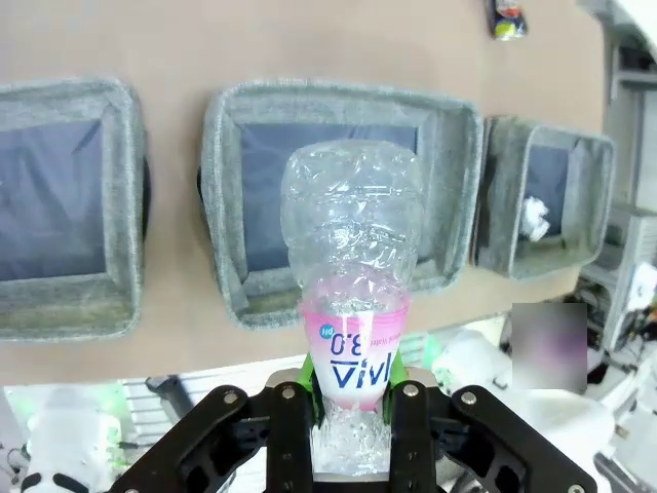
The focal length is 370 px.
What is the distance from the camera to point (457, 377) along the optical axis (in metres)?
0.722

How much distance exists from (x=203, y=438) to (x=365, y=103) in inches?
14.72

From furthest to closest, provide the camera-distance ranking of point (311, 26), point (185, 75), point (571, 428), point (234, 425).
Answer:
point (571, 428), point (311, 26), point (185, 75), point (234, 425)

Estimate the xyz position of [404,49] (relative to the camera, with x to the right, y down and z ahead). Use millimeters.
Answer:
(88, -243, 398)

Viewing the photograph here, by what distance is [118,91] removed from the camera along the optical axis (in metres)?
0.238

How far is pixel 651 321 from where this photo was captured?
1403 millimetres

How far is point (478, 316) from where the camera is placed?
58.6cm

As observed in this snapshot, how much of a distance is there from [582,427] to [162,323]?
639 mm

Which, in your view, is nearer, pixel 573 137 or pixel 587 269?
pixel 573 137

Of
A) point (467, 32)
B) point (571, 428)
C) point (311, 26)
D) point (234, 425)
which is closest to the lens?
point (234, 425)

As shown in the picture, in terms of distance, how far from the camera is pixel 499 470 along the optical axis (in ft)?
0.277

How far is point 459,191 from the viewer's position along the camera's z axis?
0.420 m

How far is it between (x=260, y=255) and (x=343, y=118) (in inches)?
6.85

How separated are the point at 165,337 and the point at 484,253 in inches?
17.25

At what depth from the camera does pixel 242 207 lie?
1.230 ft

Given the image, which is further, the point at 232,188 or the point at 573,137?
the point at 573,137

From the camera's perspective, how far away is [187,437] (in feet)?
0.298

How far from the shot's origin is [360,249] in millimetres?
110

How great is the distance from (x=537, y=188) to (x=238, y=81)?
1.607 feet

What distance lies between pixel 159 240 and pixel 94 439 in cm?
37.0

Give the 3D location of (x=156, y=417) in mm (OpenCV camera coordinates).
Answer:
(-303, 286, 551)

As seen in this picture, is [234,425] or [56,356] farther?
[56,356]

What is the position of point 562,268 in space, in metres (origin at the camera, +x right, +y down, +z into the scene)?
(0.371, 0.027, 0.523)
